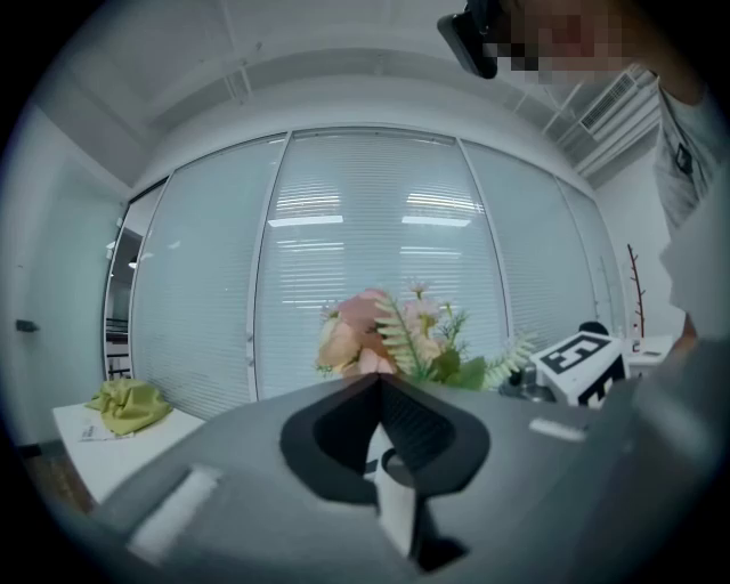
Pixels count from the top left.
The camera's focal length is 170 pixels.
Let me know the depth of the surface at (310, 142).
82.8cm
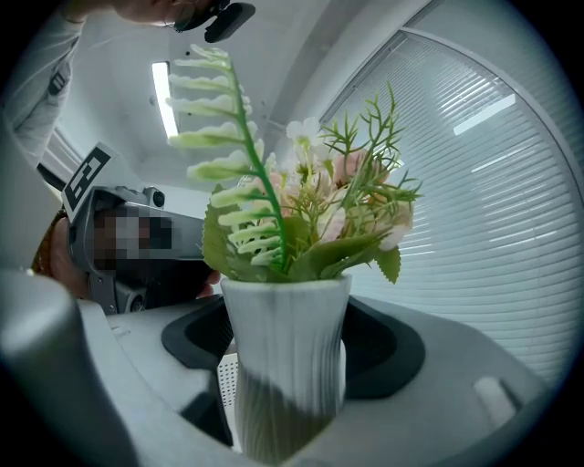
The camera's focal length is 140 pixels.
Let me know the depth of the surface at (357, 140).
62.8cm
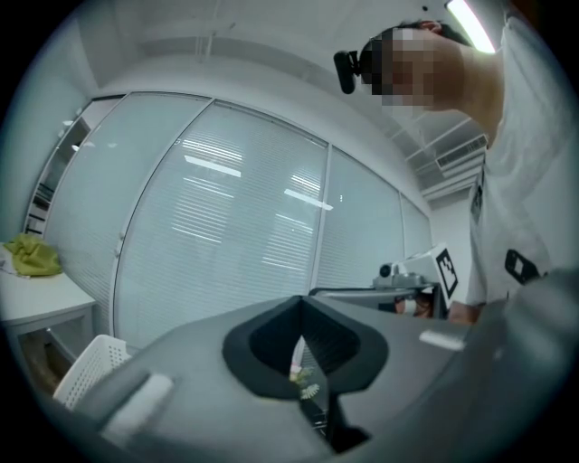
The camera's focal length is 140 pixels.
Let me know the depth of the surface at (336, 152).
114.0cm
